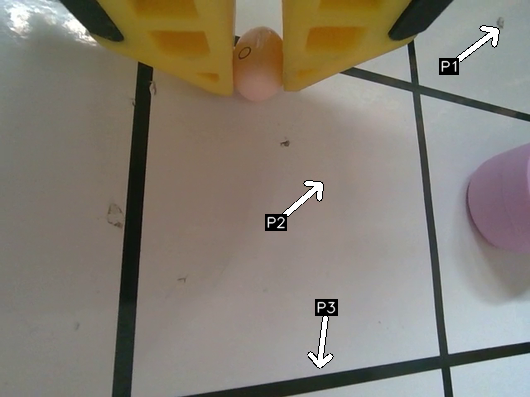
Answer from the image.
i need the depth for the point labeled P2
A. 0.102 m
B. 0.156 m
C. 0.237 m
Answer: A.
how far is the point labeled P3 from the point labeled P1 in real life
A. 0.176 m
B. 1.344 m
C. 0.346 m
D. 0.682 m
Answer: A.
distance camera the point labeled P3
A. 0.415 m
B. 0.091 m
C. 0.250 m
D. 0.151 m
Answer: B.
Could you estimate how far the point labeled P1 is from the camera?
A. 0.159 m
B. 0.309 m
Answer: A.
